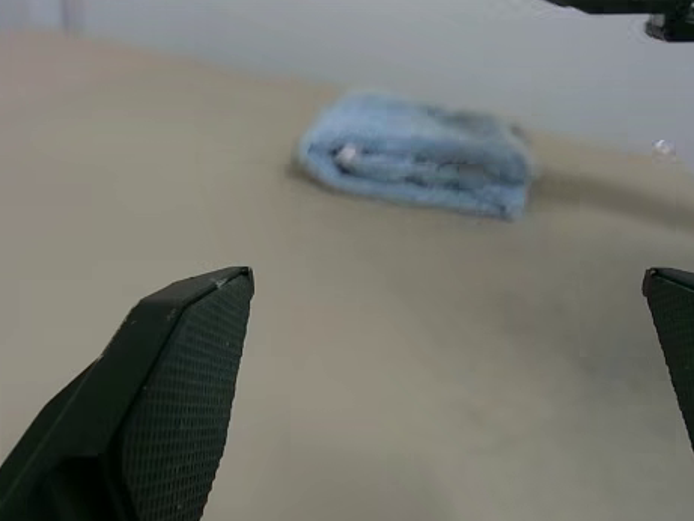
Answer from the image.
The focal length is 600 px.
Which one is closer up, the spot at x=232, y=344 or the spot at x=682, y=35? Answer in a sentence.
Of the spot at x=232, y=344 and the spot at x=682, y=35, nearest the camera position is the spot at x=232, y=344.
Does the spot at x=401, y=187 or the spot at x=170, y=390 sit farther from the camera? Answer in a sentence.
Seen from the camera, of the spot at x=401, y=187 and the spot at x=170, y=390 the further one is the spot at x=401, y=187.
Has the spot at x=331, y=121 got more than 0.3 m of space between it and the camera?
yep
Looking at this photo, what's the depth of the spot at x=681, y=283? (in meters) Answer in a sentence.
In camera coordinates, the spot at x=681, y=283 has a depth of 0.090 m.
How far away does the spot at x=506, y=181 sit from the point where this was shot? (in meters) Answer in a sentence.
The spot at x=506, y=181 is at a depth of 0.409 m.
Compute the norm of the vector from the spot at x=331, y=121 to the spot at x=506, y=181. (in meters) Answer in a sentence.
The distance from the spot at x=331, y=121 to the spot at x=506, y=181 is 0.131 m.
